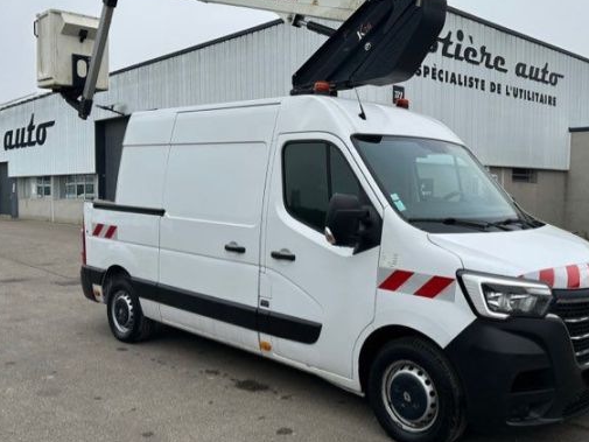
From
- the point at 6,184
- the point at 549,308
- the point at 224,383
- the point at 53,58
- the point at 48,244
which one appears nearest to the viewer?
the point at 549,308

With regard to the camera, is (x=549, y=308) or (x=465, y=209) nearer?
(x=549, y=308)

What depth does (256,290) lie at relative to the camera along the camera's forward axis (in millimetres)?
5026

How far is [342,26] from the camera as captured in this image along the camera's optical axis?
17.3ft

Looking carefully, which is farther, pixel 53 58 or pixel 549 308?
pixel 53 58

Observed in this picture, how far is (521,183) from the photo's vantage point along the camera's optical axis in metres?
19.3

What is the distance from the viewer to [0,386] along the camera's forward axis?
5411mm

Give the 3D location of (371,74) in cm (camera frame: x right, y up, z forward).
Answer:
(66, 127, 510)

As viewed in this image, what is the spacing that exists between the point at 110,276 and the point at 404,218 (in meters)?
4.18

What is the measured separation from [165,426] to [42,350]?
2695 millimetres

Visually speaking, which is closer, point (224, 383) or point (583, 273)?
point (583, 273)

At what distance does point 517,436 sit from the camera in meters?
4.17

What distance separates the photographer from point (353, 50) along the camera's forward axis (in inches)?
206

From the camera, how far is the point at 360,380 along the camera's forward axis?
4.28 m

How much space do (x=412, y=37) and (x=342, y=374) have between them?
2731 millimetres

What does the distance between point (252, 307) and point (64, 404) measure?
5.42ft

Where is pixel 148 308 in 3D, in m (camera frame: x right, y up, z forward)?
(-1.51, -0.91, 6.39)

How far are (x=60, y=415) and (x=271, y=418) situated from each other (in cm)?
160

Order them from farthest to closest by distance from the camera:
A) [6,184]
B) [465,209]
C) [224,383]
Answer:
[6,184]
[224,383]
[465,209]

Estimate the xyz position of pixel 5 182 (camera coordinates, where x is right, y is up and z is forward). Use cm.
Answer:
(-1697, 229, 3659)

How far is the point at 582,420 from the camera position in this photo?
440cm

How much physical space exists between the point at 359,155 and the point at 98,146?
2387cm

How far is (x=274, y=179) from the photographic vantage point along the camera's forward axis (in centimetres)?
494
